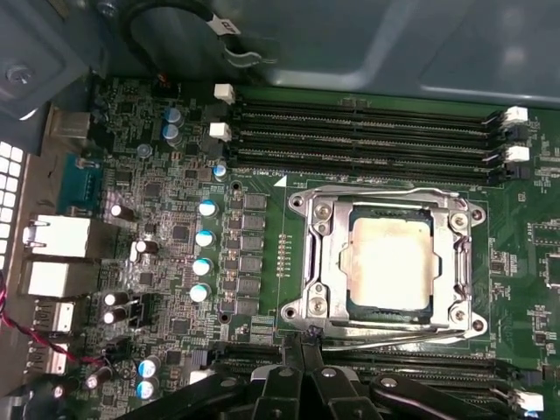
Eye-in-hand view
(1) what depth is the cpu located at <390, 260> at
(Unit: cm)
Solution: Maybe 17.0 cm.
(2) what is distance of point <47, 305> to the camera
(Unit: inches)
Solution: Close to 6.1 in.
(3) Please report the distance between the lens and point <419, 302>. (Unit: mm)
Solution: Its depth is about 167 mm.
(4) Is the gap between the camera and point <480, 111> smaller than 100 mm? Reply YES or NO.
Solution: NO
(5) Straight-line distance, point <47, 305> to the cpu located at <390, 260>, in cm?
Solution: Around 16.1 cm.
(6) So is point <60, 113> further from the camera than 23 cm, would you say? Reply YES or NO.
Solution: NO
